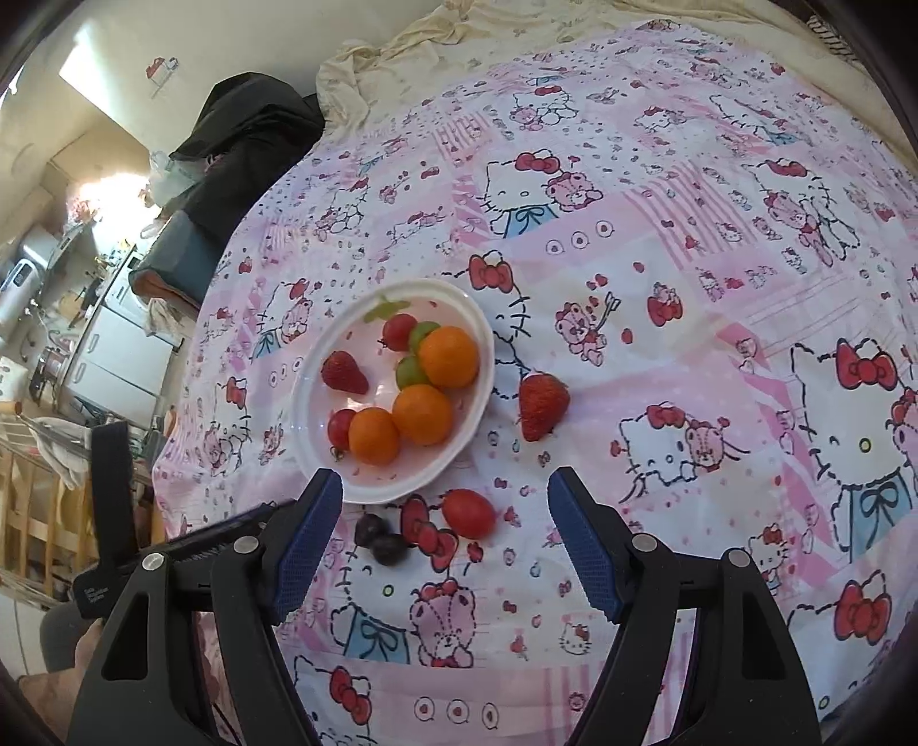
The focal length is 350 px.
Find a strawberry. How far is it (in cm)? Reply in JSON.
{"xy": [543, 395], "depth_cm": 20.1}
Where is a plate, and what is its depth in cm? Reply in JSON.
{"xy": [438, 301], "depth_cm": 29.8}
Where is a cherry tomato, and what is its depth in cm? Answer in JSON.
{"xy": [470, 516], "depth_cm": 19.8}
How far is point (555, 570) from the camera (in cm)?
16.8
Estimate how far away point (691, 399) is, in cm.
16.8
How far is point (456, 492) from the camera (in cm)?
21.3
